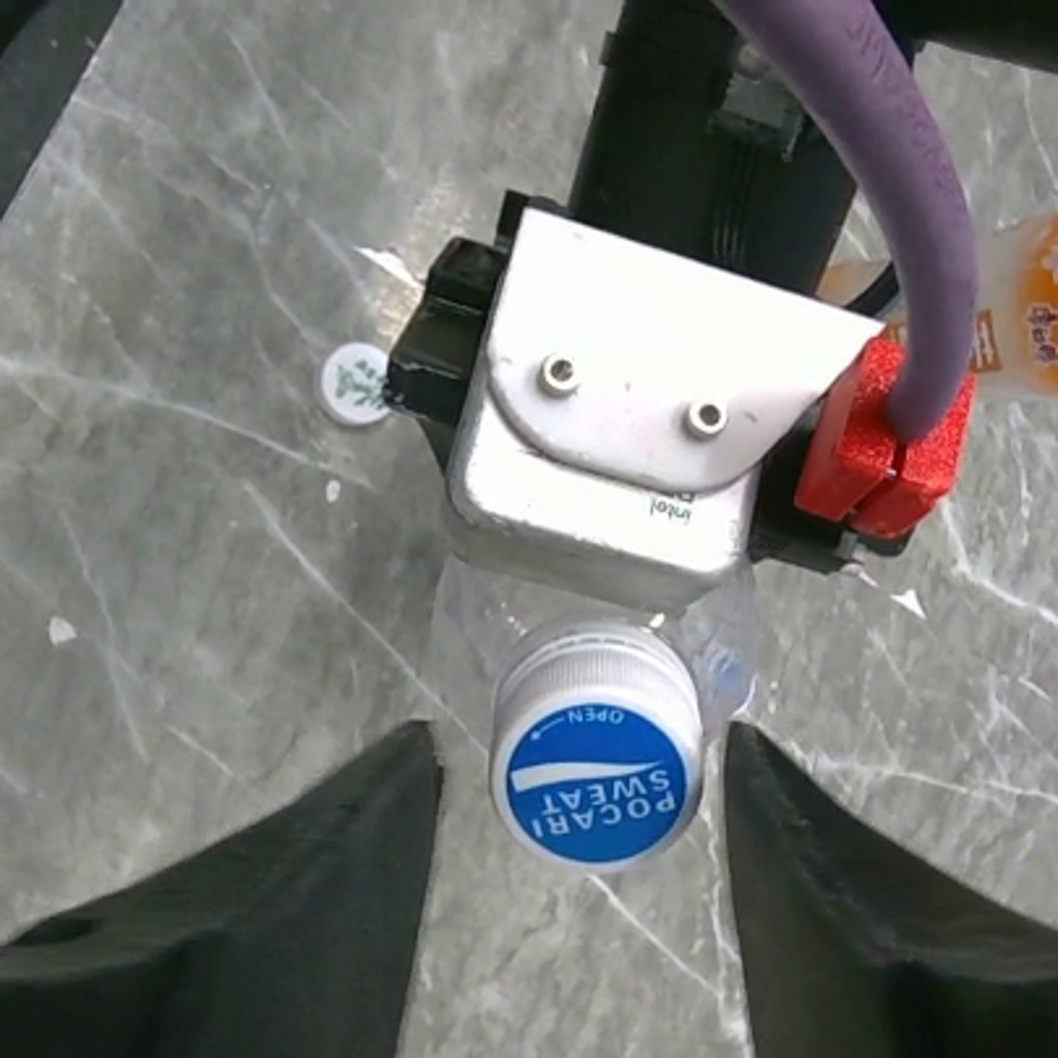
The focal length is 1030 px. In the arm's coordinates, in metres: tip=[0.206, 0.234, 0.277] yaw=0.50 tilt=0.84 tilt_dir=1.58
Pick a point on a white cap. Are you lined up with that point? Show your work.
White cap: pixel (596, 751)
Going straight down, the gripper lands at: (575, 748)
Gap right in the image ≈ -0.003 m
Gap up in the image ≈ 0.003 m
Image right, in the arm's axes = (cos(yaw), sin(yaw)) = (cos(0.50), sin(0.50)) = (0.878, 0.479)
Image up, in the arm's axes = (-sin(yaw), cos(yaw)) = (-0.479, 0.878)
Move = gap right × image right + gap up × image up = -0.003 × (0.878, 0.479) + 0.003 × (-0.479, 0.878) = (-0.004, 0.001) m
Target = tip + move = (0.206, 0.234) + (-0.004, 0.001) = (0.202, 0.235) m
Distance to move = √((-0.004)² + 0.001²) = 0.004 m
Lined up (within 0.02 m)? 0.004 < 0.02, so yes
